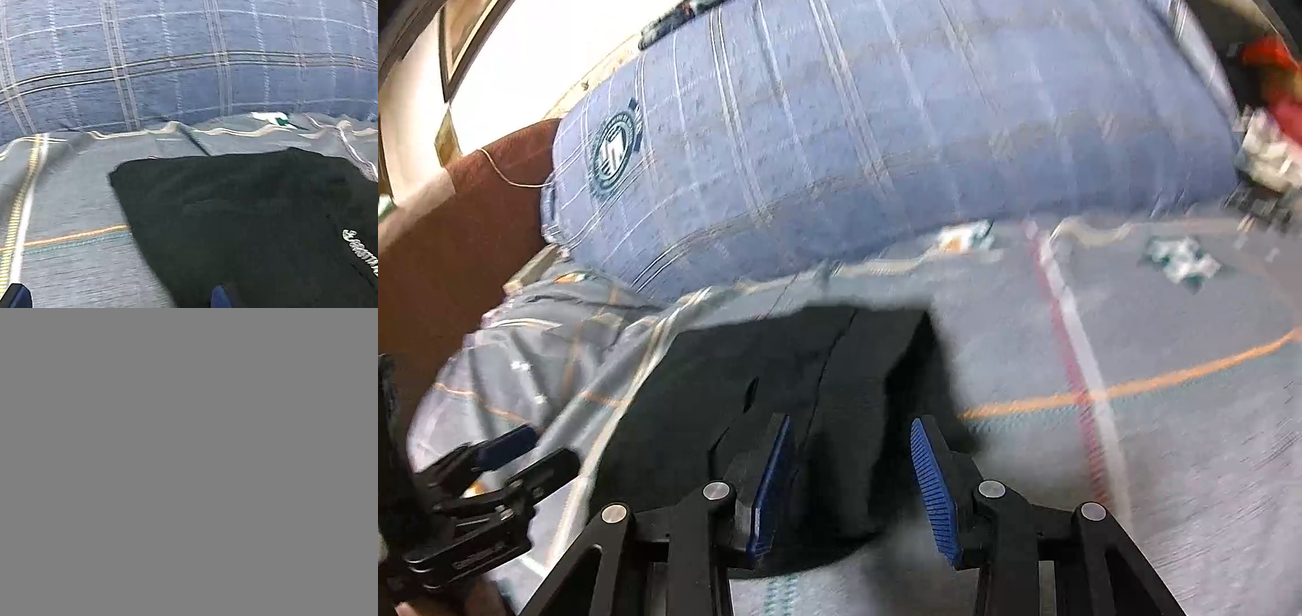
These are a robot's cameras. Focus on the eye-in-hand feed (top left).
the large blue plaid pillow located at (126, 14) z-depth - 40.6 cm.
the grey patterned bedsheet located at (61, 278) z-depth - 19.8 cm.
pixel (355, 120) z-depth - 52.9 cm.
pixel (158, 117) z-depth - 46.4 cm.
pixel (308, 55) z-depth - 51.4 cm.
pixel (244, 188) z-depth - 22.7 cm.
